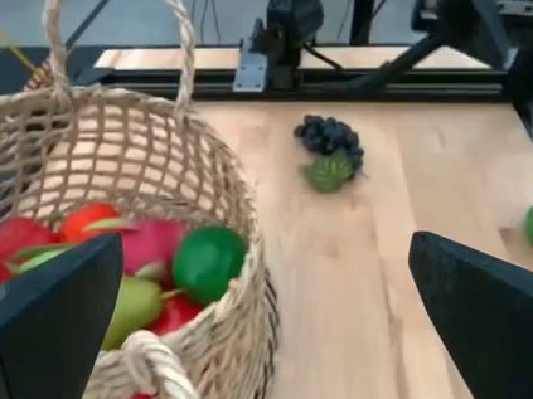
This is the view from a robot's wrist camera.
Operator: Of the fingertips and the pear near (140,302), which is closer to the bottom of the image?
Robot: the pear near (140,302)
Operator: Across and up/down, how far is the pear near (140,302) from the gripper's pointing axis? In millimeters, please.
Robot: 80 millimeters left, 143 millimeters down
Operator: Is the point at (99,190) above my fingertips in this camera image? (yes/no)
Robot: yes
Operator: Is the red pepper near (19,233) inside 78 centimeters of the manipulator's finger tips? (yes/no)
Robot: yes
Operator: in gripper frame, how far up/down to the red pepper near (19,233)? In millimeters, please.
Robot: 141 millimeters down
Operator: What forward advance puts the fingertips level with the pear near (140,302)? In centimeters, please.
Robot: about 17.0 centimeters
